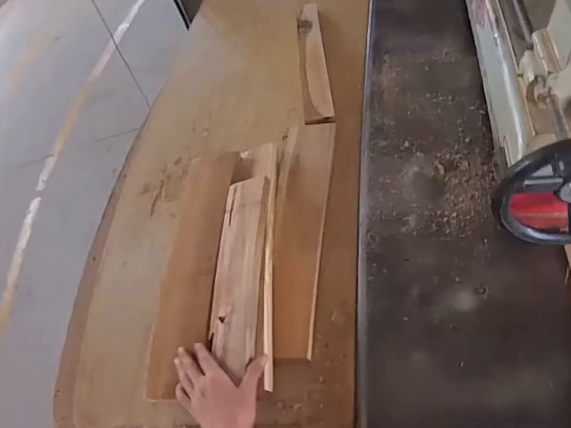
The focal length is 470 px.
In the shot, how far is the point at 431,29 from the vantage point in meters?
0.997

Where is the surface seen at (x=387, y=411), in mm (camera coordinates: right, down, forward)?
(134, 272, 593)

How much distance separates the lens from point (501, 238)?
2.269 ft

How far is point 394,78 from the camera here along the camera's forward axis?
95.0cm

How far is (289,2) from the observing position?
1278 mm

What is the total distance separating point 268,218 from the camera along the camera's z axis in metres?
0.805

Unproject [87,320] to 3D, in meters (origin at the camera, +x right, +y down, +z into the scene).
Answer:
(-0.403, 0.185, 0.856)

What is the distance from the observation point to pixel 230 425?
1.831 feet

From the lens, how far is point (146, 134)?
1102 millimetres

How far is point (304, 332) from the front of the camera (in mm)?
698

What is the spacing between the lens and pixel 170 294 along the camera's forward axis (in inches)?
30.22
